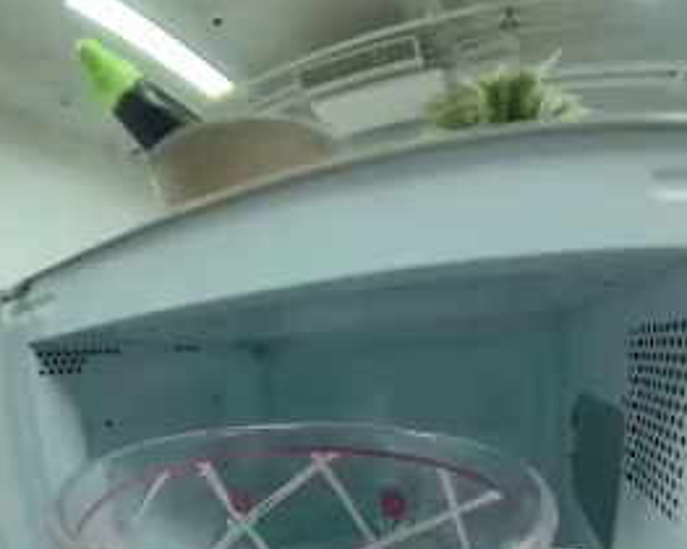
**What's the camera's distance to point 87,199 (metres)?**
Approximately 3.28 m.

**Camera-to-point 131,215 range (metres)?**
Approximately 3.73 m.

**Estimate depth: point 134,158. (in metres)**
Approximately 3.88 m.

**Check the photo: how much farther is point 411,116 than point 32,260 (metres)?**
Approximately 0.77 m.

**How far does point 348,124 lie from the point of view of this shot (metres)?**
Approximately 3.49 m.

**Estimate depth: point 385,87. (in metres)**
Approximately 3.04 m.

